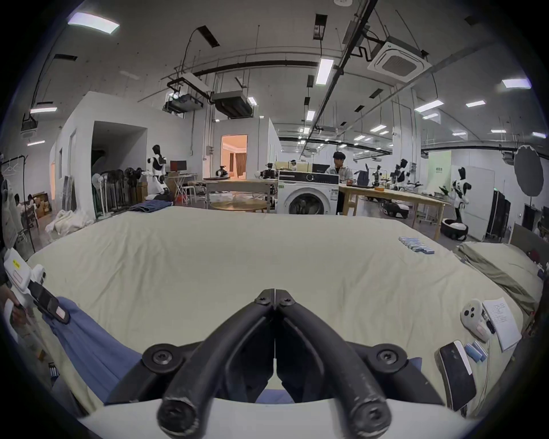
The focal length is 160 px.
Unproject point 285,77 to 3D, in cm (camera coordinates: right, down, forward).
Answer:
(48.8, -612.8, 526.9)

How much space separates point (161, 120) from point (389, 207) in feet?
24.601

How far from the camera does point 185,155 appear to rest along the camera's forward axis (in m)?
5.523

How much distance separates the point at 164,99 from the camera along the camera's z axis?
159.25 inches

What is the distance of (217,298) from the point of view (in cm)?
32.4

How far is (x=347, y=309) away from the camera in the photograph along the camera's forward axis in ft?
0.971

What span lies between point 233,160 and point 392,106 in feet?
24.840

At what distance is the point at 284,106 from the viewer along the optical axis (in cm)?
741.5

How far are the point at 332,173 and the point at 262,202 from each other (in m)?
1.459

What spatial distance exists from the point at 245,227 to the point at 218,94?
19.113ft

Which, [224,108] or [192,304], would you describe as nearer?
[192,304]

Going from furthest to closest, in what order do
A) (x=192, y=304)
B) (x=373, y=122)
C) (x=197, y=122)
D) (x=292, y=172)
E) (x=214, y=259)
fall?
(x=373, y=122) > (x=197, y=122) > (x=292, y=172) > (x=214, y=259) > (x=192, y=304)

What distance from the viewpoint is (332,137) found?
7912mm

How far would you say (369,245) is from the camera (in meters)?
0.602

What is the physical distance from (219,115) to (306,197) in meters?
6.757

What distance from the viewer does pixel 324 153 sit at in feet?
26.074

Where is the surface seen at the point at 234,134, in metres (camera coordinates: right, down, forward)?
(-1.687, -3.563, 6.059)

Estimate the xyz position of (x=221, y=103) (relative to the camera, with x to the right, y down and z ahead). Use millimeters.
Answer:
(-1837, -4010, 4519)

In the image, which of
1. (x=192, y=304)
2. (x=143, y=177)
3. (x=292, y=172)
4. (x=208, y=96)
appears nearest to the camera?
(x=192, y=304)

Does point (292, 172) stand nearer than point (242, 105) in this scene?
Yes

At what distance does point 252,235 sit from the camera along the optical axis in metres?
0.680

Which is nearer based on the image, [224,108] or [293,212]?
[293,212]

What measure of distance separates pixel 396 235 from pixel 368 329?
68.0 cm
